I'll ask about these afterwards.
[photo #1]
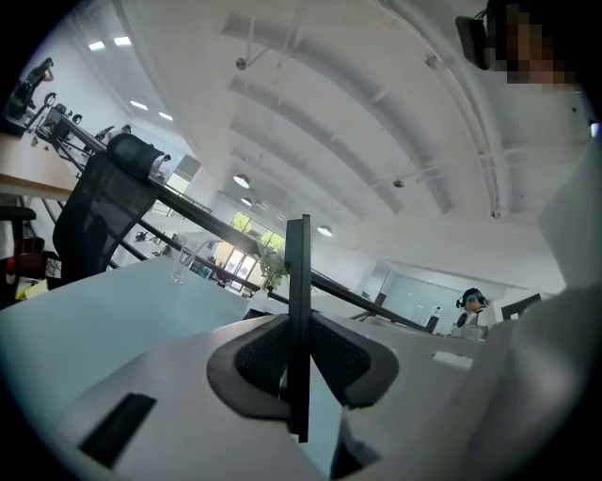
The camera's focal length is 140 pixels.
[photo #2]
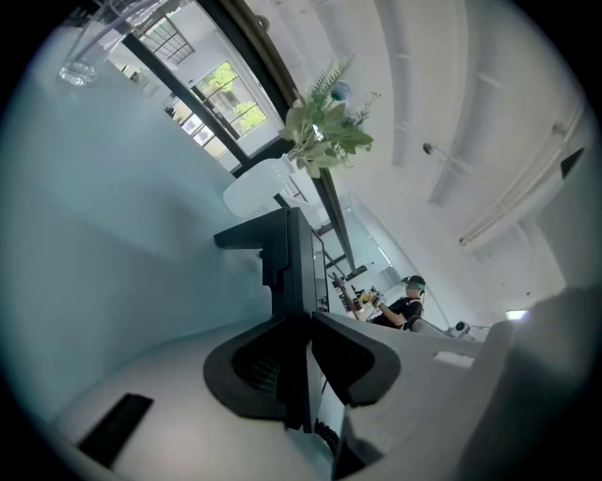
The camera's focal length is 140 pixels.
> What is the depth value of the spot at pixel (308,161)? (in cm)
The distance between the lens and the spot at pixel (308,161) is 23 cm.
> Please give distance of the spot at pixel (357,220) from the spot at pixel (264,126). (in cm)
The spot at pixel (357,220) and the spot at pixel (264,126) sit about 594 cm from each other.
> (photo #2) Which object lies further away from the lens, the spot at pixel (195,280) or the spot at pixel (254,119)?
Between the spot at pixel (195,280) and the spot at pixel (254,119), the object deeper in the scene is the spot at pixel (254,119).
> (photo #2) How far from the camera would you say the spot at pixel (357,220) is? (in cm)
The scene depth at the spot at pixel (357,220) is 502 cm.
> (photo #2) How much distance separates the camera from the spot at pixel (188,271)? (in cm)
Seen from the camera, the spot at pixel (188,271) lies at a depth of 10 cm.
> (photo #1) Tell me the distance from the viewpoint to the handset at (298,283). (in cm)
The range from the camera to the handset at (298,283) is 11 cm.
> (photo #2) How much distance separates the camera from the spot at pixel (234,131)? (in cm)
Measured from the camera, the spot at pixel (234,131) is 504 cm away.
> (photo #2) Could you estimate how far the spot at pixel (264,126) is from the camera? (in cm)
Measured from the camera, the spot at pixel (264,126) is 540 cm away.
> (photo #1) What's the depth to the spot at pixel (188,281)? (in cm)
As far as I can tell, the spot at pixel (188,281) is 48 cm from the camera.
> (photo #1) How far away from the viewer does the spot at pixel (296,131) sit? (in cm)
The spot at pixel (296,131) has a depth from the camera of 302 cm.
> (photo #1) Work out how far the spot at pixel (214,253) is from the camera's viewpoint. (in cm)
As far as I can tell, the spot at pixel (214,253) is 619 cm from the camera.
